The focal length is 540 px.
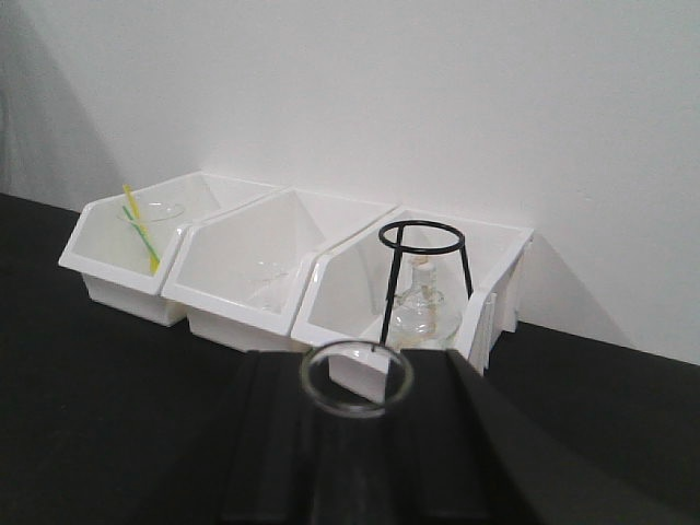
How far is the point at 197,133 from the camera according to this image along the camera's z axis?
77.6 centimetres

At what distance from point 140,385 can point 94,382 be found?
0.045 m

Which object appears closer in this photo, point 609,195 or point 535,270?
point 609,195

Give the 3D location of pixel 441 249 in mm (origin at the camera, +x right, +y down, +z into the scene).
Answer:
(81, 5, 480)

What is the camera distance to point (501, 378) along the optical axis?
0.518 m

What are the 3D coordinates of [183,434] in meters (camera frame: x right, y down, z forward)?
(-0.134, 0.153, 0.439)

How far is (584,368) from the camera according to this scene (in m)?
0.540

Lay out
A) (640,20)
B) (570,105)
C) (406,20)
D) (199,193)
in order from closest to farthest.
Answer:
(640,20)
(570,105)
(406,20)
(199,193)

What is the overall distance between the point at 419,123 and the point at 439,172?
60mm

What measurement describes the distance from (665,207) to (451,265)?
20.9 centimetres

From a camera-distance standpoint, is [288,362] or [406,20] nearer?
[288,362]

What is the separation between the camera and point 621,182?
0.529 meters

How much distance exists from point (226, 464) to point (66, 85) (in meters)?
0.954

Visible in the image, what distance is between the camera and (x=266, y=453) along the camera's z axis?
83 mm

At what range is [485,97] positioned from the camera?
567 millimetres

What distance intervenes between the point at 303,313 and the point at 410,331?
107mm

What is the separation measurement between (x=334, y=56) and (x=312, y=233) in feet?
0.726

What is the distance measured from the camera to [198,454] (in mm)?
83

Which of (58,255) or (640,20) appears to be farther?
(58,255)

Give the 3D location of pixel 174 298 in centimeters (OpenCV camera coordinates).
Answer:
(-17.5, 5.4, 54.3)

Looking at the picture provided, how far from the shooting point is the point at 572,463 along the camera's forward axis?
0.255 feet

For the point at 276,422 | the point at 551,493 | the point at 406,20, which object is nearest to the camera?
the point at 551,493

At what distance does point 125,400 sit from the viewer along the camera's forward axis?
47.9 cm
